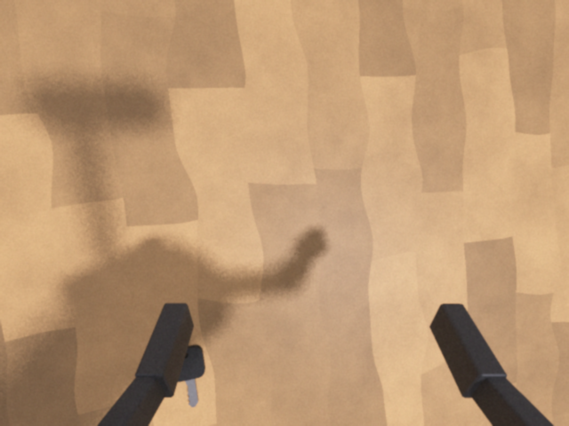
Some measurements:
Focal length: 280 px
[INFO] point column 265, row 305 camera distance: 20.8cm
[INFO] est. distance the key seen at column 192, row 371 to point column 332, row 16: 27.0cm
[INFO] the key seen at column 192, row 371 observed depth: 19.9cm
[INFO] estimated 3D distance, point column 268, row 243 to point column 309, row 138: 8.2cm
[INFO] point column 180, row 169 observed depth: 19.3cm
